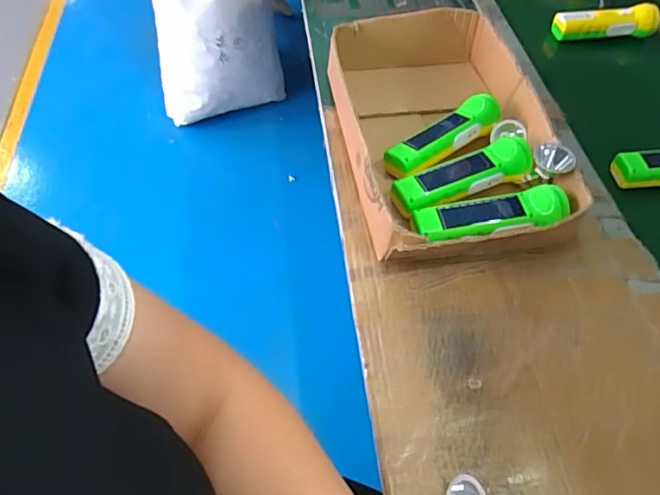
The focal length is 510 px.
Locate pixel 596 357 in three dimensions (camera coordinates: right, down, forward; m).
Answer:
(0.259, 0.107, 0.489)

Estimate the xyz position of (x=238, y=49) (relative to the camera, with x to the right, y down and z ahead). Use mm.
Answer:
(-271, -588, 1496)

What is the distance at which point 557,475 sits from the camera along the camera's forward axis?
16.83 inches

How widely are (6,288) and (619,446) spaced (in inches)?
18.77

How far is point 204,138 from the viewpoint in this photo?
5.292 ft

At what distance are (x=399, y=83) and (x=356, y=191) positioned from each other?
0.25m

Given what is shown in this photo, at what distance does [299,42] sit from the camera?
1882 mm

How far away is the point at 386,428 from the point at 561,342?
0.643 feet

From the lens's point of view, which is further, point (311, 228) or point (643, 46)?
point (311, 228)

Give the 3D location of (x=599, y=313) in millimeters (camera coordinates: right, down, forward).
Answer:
(277, 68, 517)

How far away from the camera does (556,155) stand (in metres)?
0.55

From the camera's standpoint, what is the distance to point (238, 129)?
1605 millimetres

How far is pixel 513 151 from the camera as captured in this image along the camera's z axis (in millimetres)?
569

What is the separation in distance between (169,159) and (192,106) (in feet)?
0.61

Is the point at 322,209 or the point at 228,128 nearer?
the point at 322,209

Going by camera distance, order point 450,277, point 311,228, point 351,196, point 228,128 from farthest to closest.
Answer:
point 228,128 → point 311,228 → point 351,196 → point 450,277

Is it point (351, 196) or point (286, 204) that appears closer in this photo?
point (351, 196)

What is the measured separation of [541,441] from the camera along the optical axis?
1.450 feet

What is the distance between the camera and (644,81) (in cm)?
86.2

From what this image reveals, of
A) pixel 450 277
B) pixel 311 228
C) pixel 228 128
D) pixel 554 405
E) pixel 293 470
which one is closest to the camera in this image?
pixel 293 470

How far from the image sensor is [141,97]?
168.5cm

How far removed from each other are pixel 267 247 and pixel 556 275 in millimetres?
991

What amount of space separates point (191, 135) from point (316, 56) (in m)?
0.96
